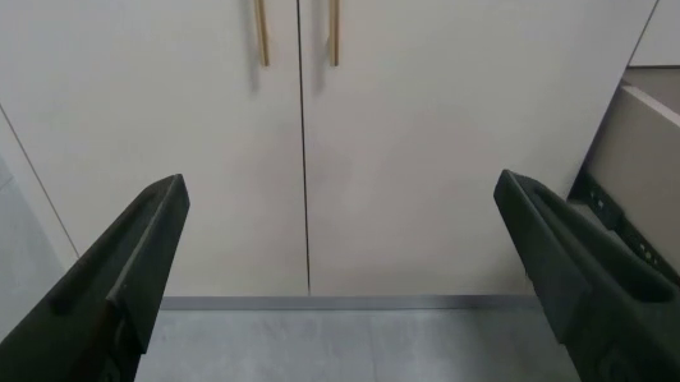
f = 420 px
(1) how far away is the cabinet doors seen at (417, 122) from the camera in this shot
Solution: 0.526 m
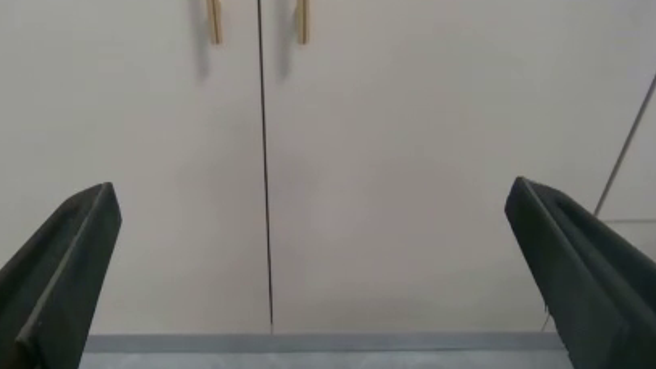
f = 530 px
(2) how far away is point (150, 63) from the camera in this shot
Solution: 0.479 m
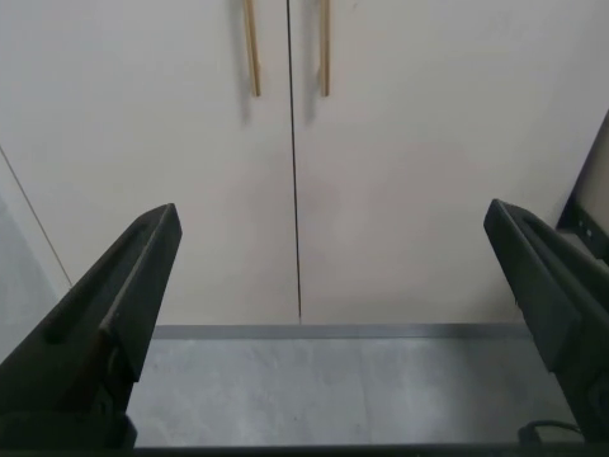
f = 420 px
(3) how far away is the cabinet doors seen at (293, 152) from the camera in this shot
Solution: 0.519 m
